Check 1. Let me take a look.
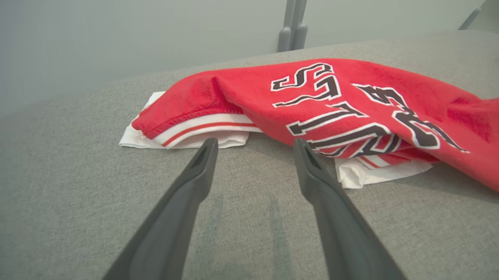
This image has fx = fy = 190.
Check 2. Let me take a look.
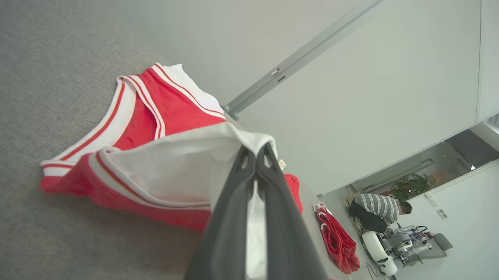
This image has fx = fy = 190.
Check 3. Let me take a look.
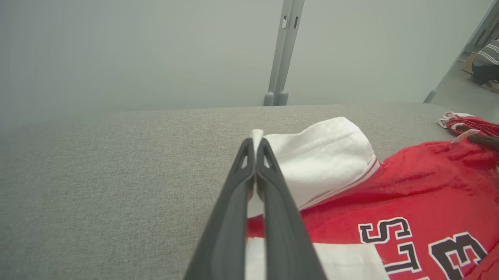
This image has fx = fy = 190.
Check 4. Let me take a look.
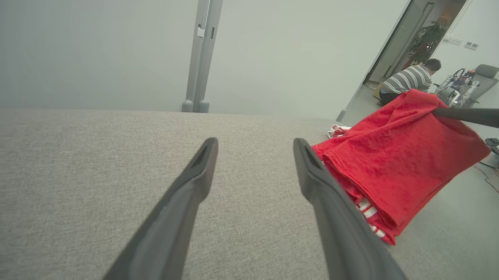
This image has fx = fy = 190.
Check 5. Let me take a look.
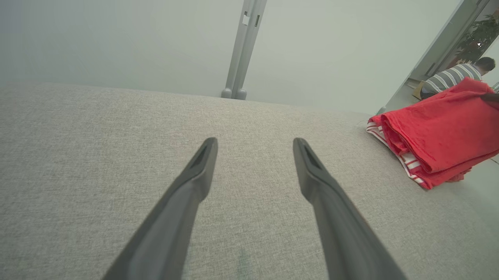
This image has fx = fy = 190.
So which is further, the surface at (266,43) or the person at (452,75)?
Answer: The person at (452,75).
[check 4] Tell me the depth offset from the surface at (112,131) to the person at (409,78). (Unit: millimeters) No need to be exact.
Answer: About 1940 mm.
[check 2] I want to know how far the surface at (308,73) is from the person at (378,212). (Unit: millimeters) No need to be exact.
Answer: About 2542 mm.
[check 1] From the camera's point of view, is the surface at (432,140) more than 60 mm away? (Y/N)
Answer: Y.
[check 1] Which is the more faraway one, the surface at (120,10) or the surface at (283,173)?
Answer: The surface at (120,10).
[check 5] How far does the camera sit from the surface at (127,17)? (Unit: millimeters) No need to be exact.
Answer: About 468 mm.
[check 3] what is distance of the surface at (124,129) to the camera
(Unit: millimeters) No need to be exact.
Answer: About 278 mm.
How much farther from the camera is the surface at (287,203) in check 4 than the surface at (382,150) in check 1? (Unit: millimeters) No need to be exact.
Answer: 104 mm.
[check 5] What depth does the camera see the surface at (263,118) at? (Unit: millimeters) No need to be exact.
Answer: About 334 mm.
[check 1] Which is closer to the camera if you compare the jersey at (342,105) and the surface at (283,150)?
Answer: The jersey at (342,105).
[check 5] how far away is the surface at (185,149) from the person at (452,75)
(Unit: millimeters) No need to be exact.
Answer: About 2800 mm.
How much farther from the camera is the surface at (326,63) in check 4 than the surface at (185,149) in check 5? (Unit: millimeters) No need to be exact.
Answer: 647 mm.
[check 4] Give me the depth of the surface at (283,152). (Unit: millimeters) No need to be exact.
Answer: About 346 mm.
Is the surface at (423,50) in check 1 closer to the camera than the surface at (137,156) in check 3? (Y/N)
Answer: N.
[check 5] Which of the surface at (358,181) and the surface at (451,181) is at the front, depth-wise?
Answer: The surface at (358,181).
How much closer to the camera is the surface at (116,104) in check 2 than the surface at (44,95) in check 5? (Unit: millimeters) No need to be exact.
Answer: 35 mm.
